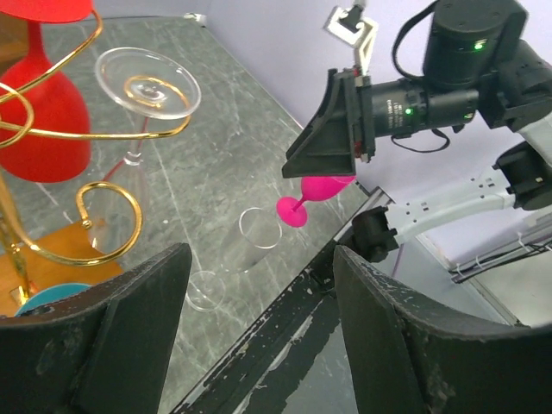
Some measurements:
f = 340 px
What's the spatial distance between point (521, 320) and point (501, 148)?
[a] 21 inches [b] 36 inches
[a] 21 inches
What's the spatial distance between point (340, 337) and point (149, 356)?
[a] 99 inches [b] 36 inches [c] 60 inches [d] 22 inches
[d] 22 inches
What's the spatial distance between point (99, 361) and point (369, 203)?
[a] 33 inches [b] 69 inches [c] 7 inches [d] 16 inches
[a] 33 inches
How far from the camera would you say point (369, 203) is?
[a] 34 inches [b] 56 inches
[a] 34 inches
Who is nearer to the camera, point (501, 148) or point (149, 356)?
[a] point (149, 356) [b] point (501, 148)
[a] point (149, 356)
Estimate how far from the lens point (521, 320) is.
[a] 36 inches [b] 18 inches
[a] 36 inches
